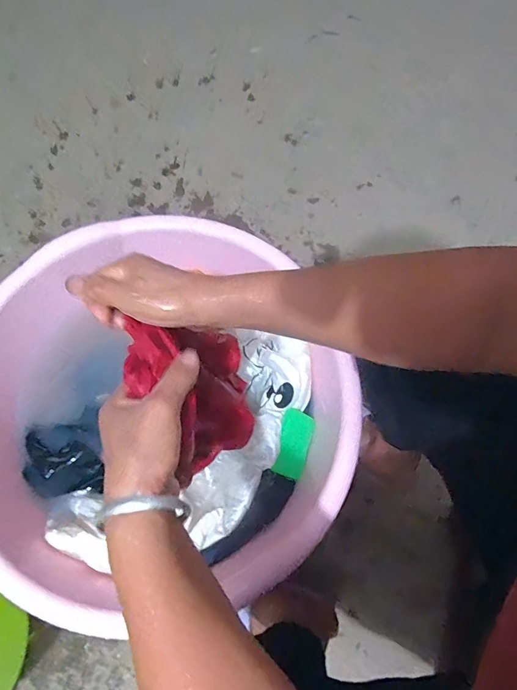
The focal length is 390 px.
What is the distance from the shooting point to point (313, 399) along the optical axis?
26.87 inches

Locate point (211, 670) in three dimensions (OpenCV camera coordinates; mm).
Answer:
(-25, 173, 210)

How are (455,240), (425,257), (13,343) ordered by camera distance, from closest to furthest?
(425,257), (13,343), (455,240)

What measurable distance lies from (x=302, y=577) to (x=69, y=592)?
14.35 inches

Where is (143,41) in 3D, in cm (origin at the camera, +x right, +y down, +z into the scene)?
(-30.5, -80.3, 104.5)

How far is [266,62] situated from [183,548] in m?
1.166

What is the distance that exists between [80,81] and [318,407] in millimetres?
978

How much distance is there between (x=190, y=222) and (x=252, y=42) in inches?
29.22

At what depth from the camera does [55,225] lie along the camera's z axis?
2.857 ft

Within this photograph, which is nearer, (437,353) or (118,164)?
(437,353)

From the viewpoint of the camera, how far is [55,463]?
0.616m

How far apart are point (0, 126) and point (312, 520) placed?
41.24 inches

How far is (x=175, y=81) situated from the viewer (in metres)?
1.001

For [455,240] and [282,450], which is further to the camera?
[455,240]

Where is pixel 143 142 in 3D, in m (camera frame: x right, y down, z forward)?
(-0.280, -0.492, 0.961)

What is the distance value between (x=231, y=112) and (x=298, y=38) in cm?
35.3

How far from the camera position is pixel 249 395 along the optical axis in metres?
0.646

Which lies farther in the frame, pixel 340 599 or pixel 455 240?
pixel 455 240

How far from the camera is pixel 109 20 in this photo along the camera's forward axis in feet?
3.361

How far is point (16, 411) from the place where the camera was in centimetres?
60.9

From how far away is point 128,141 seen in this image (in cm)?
96.1

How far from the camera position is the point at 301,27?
1086mm

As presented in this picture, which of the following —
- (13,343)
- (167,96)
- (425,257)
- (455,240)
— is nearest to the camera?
(425,257)
